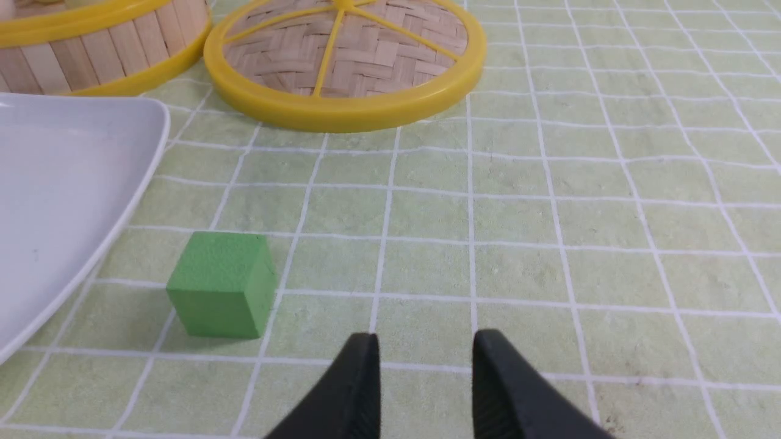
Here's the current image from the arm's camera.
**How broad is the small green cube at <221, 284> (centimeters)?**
I'd put it at 5.2 centimeters.

